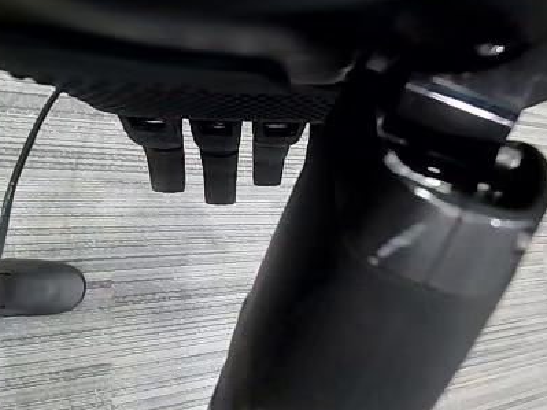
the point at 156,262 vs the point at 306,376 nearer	the point at 306,376
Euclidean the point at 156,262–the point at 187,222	72 mm
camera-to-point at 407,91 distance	69 mm
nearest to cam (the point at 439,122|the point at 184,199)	the point at 439,122
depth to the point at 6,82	530 mm
